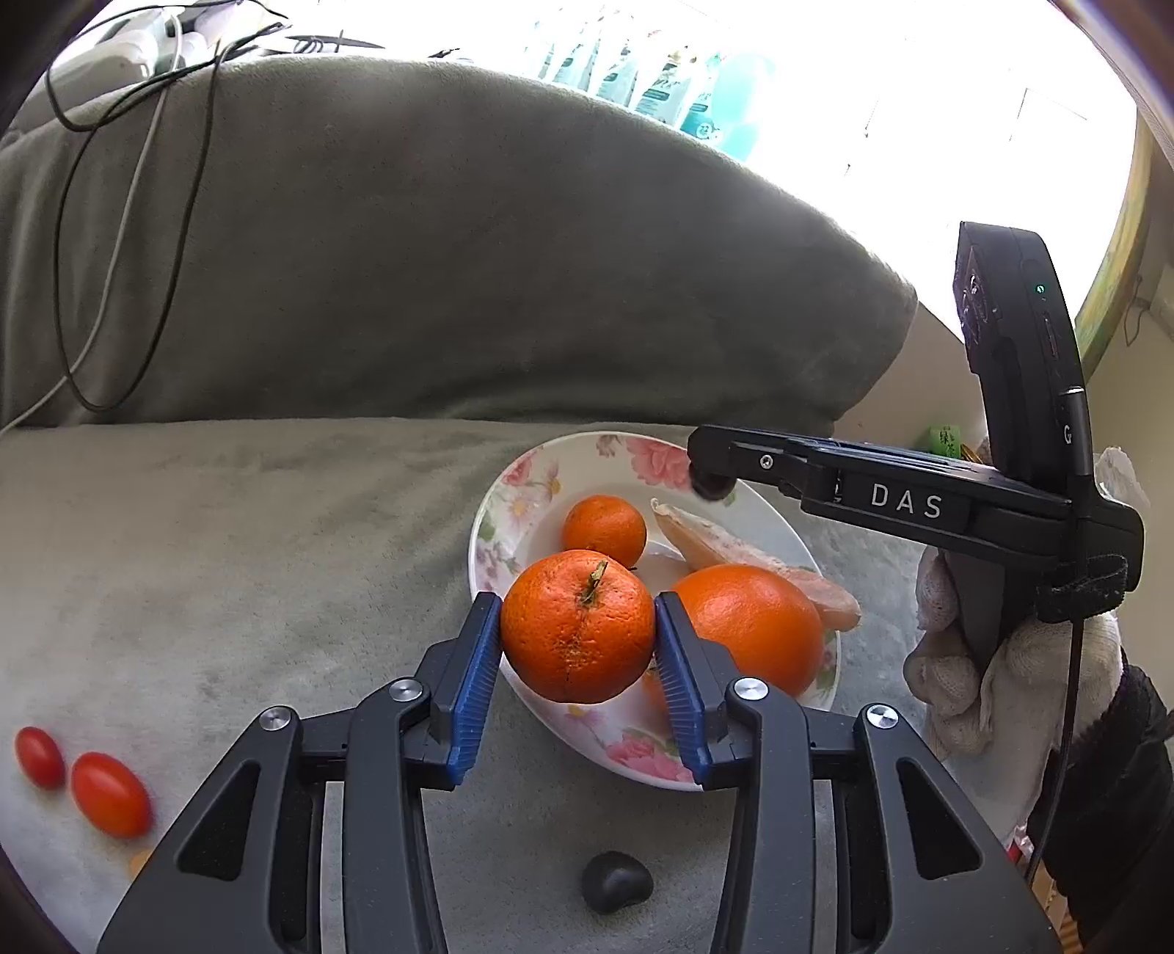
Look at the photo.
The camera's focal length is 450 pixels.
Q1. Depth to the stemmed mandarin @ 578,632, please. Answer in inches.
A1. 3.8 in

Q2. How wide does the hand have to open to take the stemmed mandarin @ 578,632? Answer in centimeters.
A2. 3.8 cm

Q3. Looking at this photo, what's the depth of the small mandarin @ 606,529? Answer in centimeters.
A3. 18.7 cm

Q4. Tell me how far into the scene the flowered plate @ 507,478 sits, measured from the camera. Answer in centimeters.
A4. 19.1 cm

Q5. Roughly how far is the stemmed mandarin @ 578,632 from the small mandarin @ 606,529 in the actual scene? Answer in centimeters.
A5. 9.2 cm

